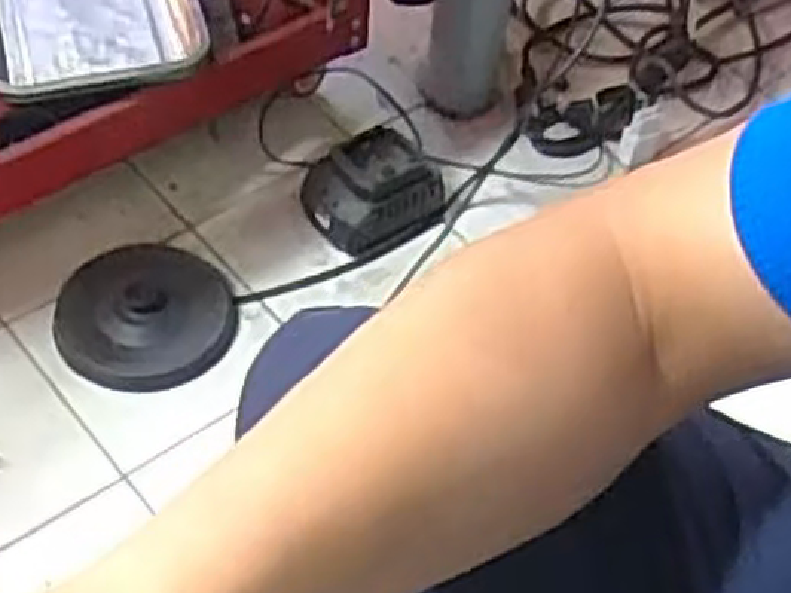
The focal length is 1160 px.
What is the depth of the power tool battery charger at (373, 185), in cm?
110.4
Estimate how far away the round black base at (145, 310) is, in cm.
103.1
